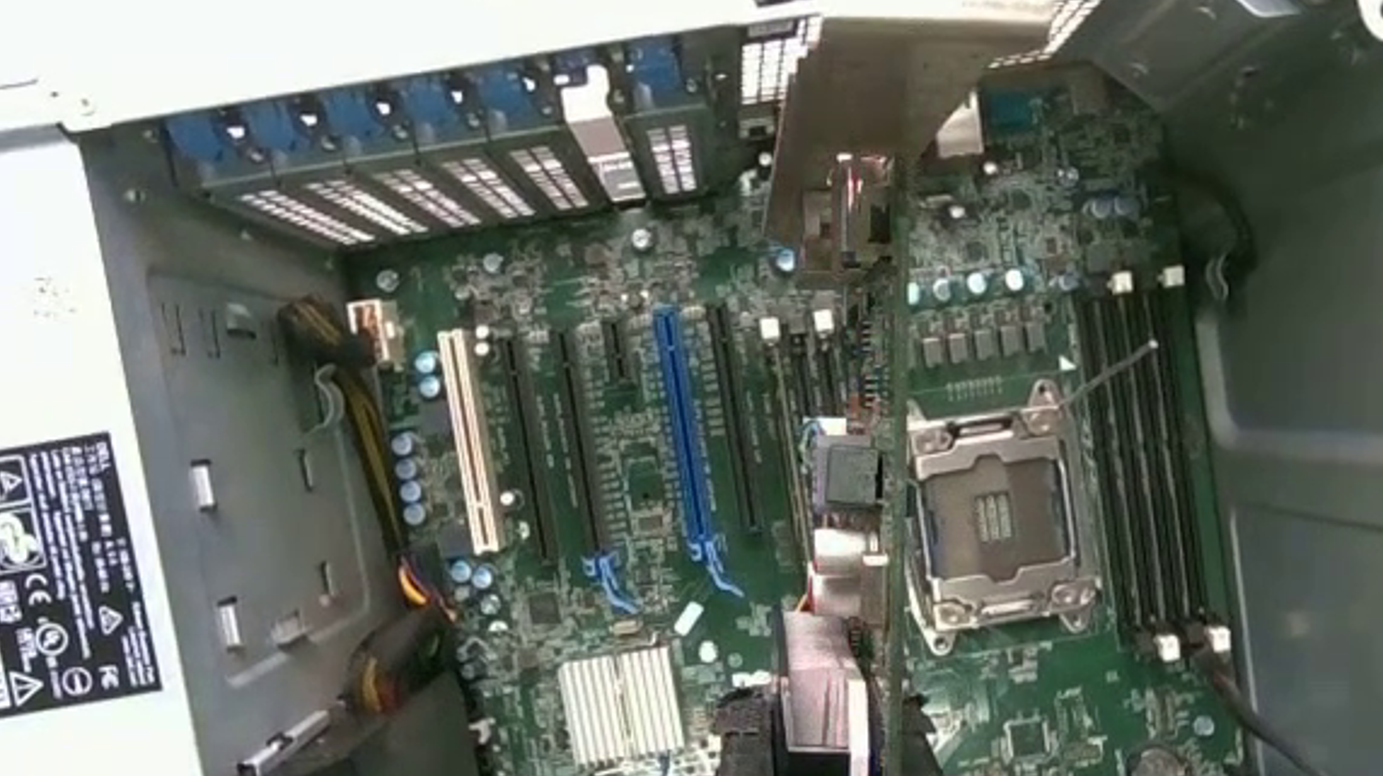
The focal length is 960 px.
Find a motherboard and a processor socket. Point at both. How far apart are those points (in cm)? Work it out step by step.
Motherboard: pixel (658, 433), depth ≈ 37.5 cm
Processor socket: pixel (1007, 554), depth ≈ 37.8 cm
Gap in the image plane ≈ 14.6 cm
Depth gap = 37.8 - 37.5 = 0.3 cm
Distance = sqrt(gap in the image plane^2 + depth gap^2) = sqrt(14.6^2 + 0.3^2) = 14.6 cm
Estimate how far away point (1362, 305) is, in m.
0.276
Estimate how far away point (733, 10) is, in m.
0.223
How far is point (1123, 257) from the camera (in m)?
0.377
